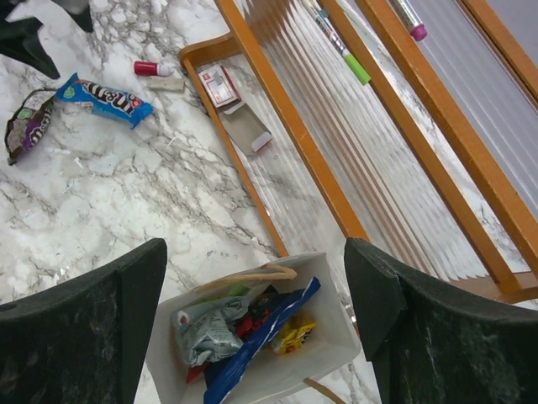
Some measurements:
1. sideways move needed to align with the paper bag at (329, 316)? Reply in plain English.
About 2.4 in right.
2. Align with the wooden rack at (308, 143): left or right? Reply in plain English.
right
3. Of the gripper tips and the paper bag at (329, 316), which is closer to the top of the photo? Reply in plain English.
The gripper tips are nearer the top of the photo than the paper bag at (329, 316).
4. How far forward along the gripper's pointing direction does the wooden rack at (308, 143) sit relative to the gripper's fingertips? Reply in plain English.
The wooden rack at (308, 143) is 7.6 in ahead.
